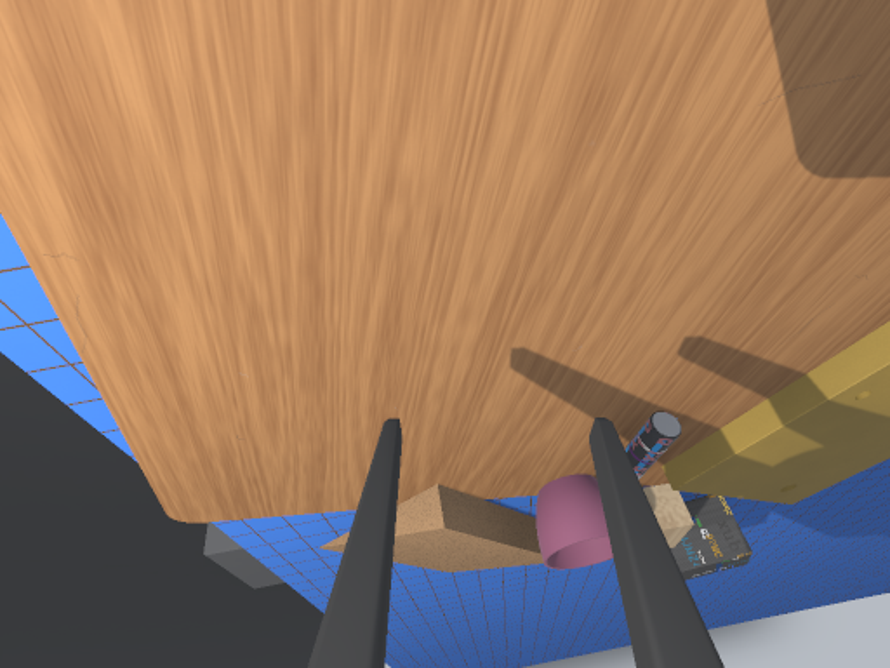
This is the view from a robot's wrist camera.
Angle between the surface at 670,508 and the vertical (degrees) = 0
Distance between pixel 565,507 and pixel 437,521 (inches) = 2.6
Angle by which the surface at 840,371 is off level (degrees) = 90
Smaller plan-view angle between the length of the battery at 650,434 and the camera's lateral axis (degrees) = 81
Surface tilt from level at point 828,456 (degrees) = 0
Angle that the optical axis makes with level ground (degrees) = 40
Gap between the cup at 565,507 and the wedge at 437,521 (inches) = 0.5
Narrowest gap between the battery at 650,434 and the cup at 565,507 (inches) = 0.3
